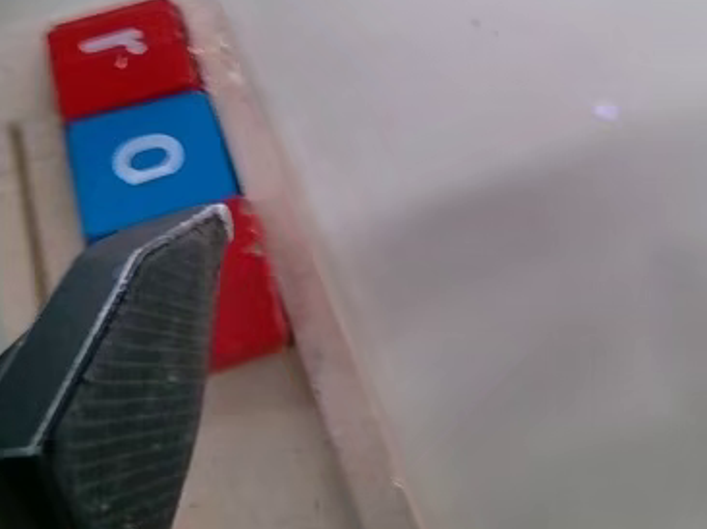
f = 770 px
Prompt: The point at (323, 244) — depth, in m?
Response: That's 0.161 m.

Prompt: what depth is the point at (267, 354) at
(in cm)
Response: About 14.1 cm.

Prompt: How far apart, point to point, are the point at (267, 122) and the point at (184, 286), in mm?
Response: I get 98 mm.

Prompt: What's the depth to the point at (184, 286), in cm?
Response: Roughly 8.7 cm from the viewpoint.

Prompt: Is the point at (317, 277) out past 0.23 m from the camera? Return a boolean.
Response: False

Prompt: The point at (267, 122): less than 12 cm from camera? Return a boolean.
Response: False

